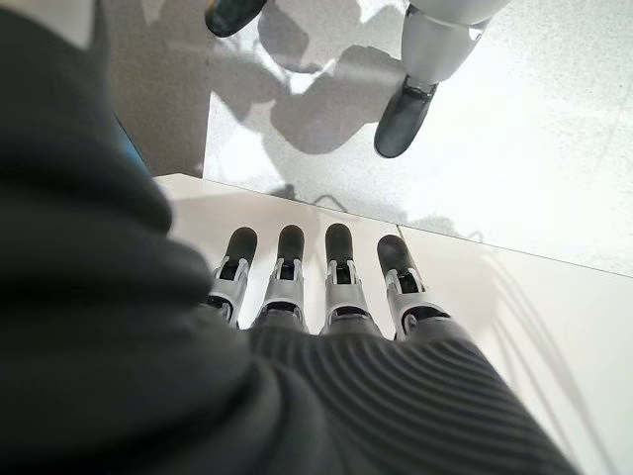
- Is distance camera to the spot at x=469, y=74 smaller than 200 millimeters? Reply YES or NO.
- NO
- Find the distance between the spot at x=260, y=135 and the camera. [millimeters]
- Measured from the camera, the spot at x=260, y=135 is 587 millimeters away.
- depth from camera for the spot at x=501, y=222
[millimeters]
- In camera coordinates, the spot at x=501, y=222 has a depth of 535 millimeters.
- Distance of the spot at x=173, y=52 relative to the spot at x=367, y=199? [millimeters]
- The distance separating the spot at x=367, y=199 and the spot at x=173, y=52 is roughly 478 millimeters.
